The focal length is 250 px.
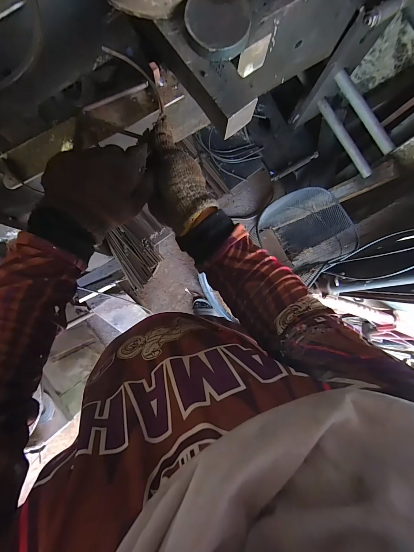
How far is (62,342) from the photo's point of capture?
1038 millimetres

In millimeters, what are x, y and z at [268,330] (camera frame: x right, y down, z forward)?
(79, 70, 326)

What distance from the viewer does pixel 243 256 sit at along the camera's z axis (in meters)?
0.329

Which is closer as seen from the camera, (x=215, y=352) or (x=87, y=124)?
(x=215, y=352)

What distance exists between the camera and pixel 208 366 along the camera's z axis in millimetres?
254

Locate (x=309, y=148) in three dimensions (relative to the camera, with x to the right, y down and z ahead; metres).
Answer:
(0.430, -0.537, 1.067)

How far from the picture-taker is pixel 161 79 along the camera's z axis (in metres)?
0.357

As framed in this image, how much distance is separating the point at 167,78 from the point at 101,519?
0.472 meters

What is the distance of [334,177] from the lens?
111.0 cm

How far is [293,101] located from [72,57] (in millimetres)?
698

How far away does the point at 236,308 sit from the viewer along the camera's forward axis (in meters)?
0.341

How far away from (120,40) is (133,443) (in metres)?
0.684

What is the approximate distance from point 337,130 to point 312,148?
0.376 metres

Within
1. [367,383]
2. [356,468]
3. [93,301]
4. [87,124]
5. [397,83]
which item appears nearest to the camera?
[356,468]

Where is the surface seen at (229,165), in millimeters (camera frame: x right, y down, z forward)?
(83, -412, 942)

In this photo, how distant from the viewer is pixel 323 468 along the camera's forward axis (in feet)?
0.409

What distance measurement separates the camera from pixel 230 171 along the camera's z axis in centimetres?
94.4

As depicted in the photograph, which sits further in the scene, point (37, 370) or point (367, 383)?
point (37, 370)

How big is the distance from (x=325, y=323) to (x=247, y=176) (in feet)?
2.599

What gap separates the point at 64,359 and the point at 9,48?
890 mm

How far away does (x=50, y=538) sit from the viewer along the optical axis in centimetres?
14.1

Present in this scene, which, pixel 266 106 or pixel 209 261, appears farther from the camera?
pixel 266 106

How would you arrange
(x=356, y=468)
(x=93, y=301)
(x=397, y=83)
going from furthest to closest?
1. (x=93, y=301)
2. (x=397, y=83)
3. (x=356, y=468)
